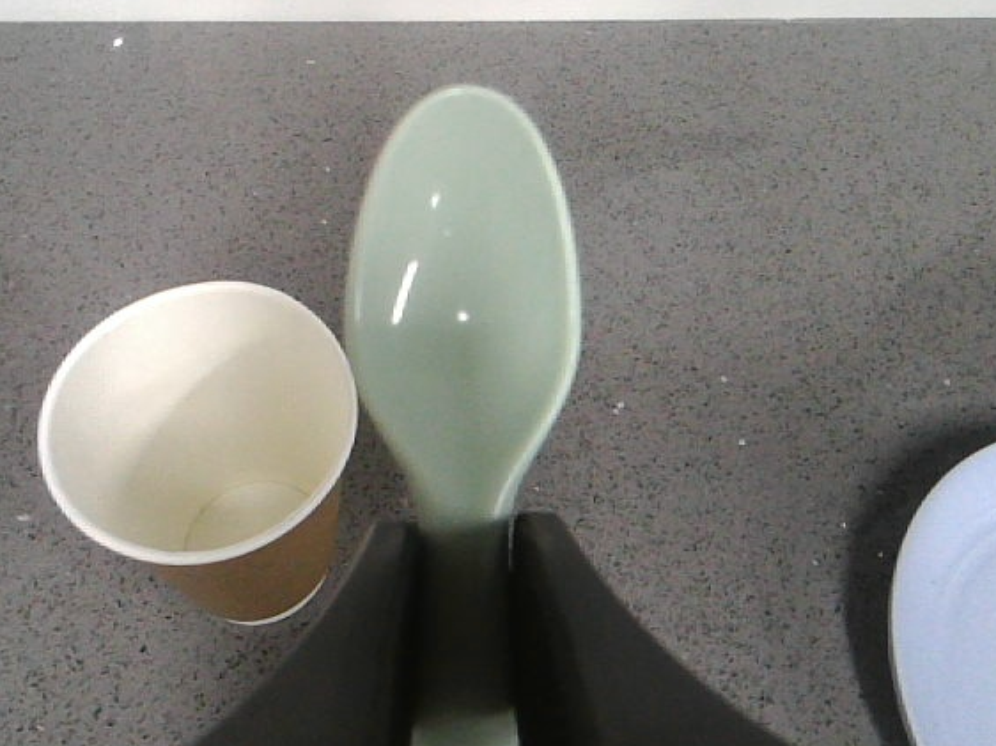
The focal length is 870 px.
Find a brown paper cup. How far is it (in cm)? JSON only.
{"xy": [197, 422], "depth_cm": 29.5}
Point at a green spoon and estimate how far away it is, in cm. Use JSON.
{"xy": [461, 307], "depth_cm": 13.1}
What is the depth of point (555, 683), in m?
0.083
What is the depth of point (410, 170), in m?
0.140
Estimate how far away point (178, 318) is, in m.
0.255
